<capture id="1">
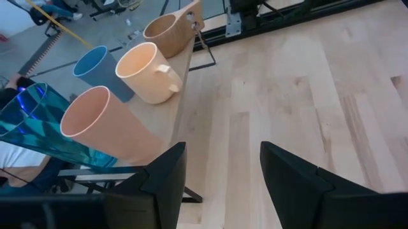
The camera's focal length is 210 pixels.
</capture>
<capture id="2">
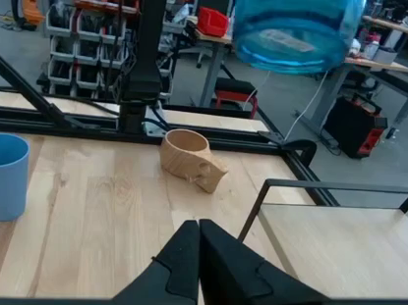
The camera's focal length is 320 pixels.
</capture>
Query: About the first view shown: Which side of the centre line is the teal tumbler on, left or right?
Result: left
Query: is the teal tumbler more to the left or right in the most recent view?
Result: right
